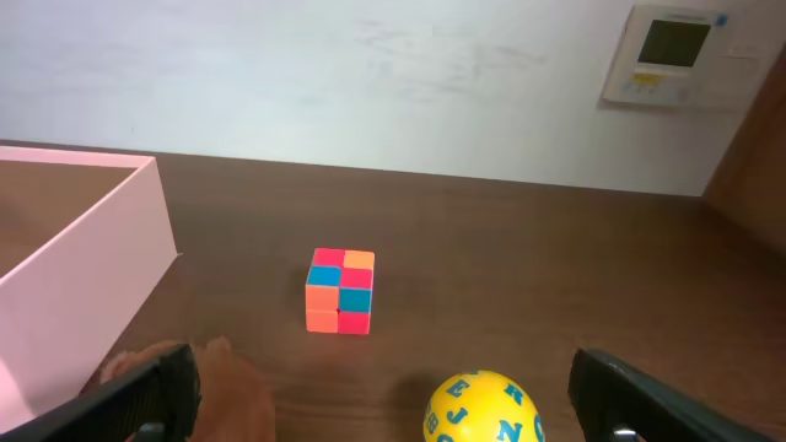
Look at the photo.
Question: A crop window is centered on the colour cube at x=339, y=284. To re-center it on the yellow letter ball at x=482, y=407, which way should it slide, right or left?
Answer: right

Question: If the photo is cropped starting at the upper edge, would the yellow letter ball at x=482, y=407 be removed before the colour cube at x=339, y=284?
Answer: no

Question: If the photo is rotated 180 degrees, on which side of the yellow letter ball at x=482, y=407 does the colour cube at x=339, y=284 appear, right or left?
Answer: right

Question: If the arm drove the camera straight at either of the yellow letter ball at x=482, y=407 or the colour cube at x=339, y=284 at the same speed, which would leave less time to stop before impact?
Answer: the yellow letter ball

Question: A robot must reject the incorrect claim about distance to the camera. Which does it reject: the yellow letter ball at x=482, y=407 is nearer or the colour cube at x=339, y=284 is nearer?
Answer: the colour cube is nearer

